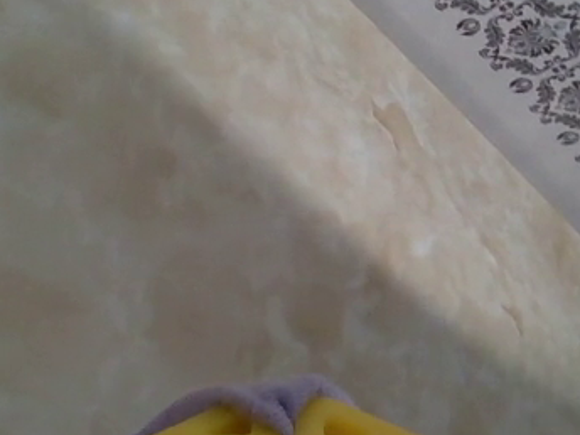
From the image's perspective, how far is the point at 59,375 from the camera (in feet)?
0.815

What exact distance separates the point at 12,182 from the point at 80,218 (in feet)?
0.097

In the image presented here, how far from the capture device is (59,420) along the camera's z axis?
0.245 m

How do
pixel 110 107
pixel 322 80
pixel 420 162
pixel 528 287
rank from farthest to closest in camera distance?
pixel 528 287 → pixel 420 162 → pixel 322 80 → pixel 110 107

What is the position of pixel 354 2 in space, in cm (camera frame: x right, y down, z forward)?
(4.1, -13.7, 41.8)

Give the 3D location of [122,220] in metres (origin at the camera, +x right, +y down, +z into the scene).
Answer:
(-0.071, 0.001, 0.279)

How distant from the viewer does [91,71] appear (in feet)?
0.939

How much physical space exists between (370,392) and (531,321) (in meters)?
0.170

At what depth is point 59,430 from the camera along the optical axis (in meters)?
0.244

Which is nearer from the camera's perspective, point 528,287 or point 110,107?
point 110,107

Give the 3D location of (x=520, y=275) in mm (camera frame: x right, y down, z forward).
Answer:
(160, 40, 465)

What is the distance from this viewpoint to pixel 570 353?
0.484 meters

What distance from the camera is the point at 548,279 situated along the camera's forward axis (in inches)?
19.25

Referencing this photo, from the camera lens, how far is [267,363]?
0.310m

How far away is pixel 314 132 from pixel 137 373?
16.5cm

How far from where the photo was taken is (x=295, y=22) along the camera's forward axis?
37.7 cm

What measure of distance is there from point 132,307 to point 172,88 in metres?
0.106

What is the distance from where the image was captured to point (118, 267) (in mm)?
273

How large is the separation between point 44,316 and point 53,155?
0.064m

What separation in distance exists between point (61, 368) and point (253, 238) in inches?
4.33

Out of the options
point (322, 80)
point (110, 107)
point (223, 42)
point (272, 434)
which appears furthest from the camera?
point (322, 80)

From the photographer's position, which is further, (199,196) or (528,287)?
(528,287)

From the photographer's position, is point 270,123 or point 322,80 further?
point 322,80
